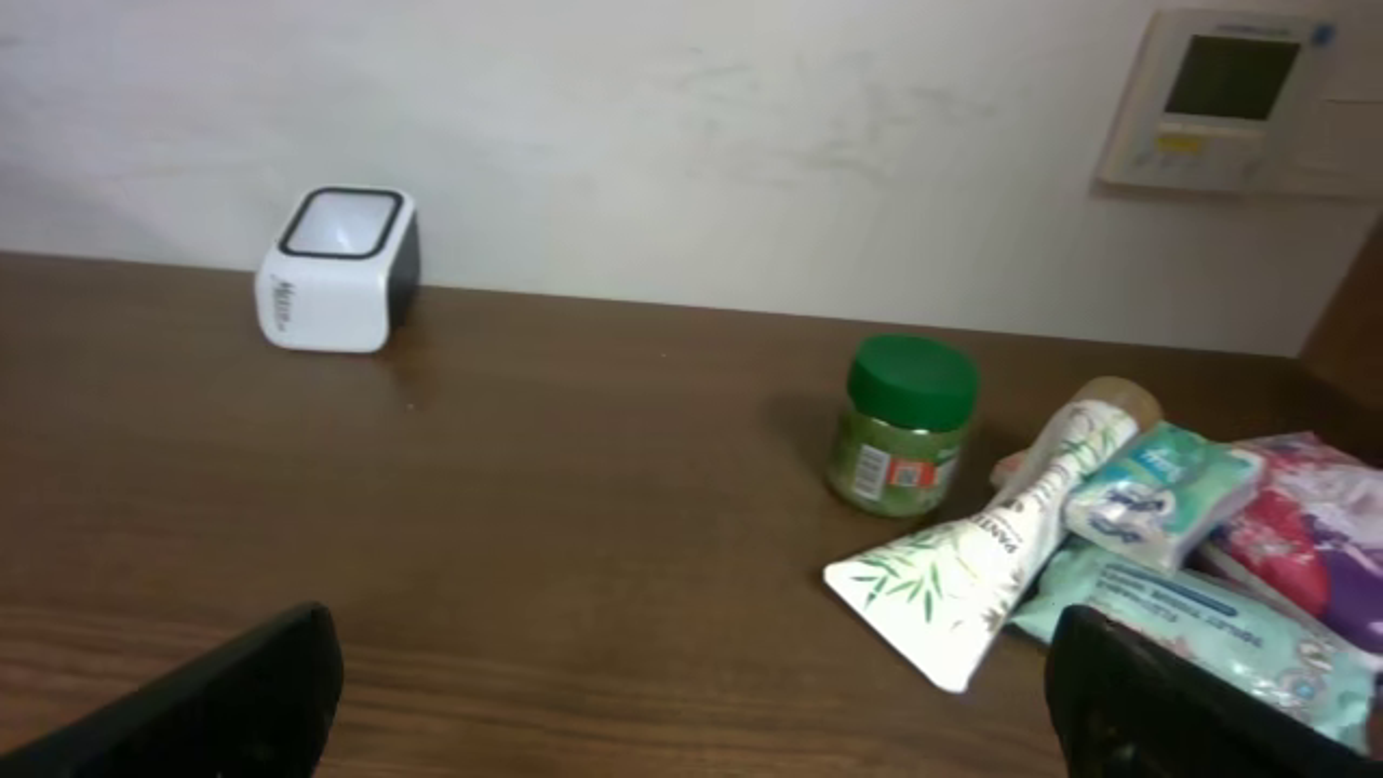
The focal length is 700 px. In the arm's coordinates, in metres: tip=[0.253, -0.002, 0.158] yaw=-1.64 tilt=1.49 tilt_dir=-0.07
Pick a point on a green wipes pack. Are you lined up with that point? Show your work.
Green wipes pack: at (1288, 662)
Spot straight below the gripper: below the image
Offset right in the image ≈ 0.247 m
Offset up in the image ≈ 0.123 m
Image right, in the arm's axes = (cos(yaw), sin(yaw)) = (cos(-1.64), sin(-1.64)) = (-0.069, -0.998)
Image up, in the arm's axes = (-sin(yaw), cos(yaw)) = (0.998, -0.069)
Move = offset right × image right + offset up × image up = 0.247 × (-0.069, -0.998) + 0.123 × (0.998, -0.069) = (0.106, -0.255) m
New position = tip + move = (0.253, -0.002) + (0.106, -0.255) = (0.359, -0.257) m
Distance to move = √(0.106² + (-0.255)²) = 0.276 m
Lined up (within 0.02 m)? 0.276 ≥ 0.02, so no
